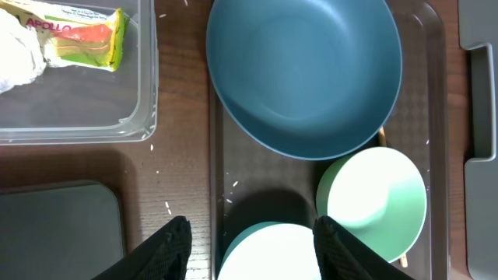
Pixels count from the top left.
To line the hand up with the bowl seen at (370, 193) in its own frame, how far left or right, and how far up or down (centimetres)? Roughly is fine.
The in-plane displacement from the gripper axis to the bowl seen at (370, 193) amounts to 15 centimetres to the right and 12 centimetres down.
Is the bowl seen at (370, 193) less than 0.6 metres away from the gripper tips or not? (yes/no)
yes
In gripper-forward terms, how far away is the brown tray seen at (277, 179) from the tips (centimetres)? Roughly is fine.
It's 16 centimetres.
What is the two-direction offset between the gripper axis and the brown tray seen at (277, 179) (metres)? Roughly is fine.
The gripper should go 0.03 metres to the right and 0.09 metres down.
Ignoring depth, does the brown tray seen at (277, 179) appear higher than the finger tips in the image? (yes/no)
Yes.
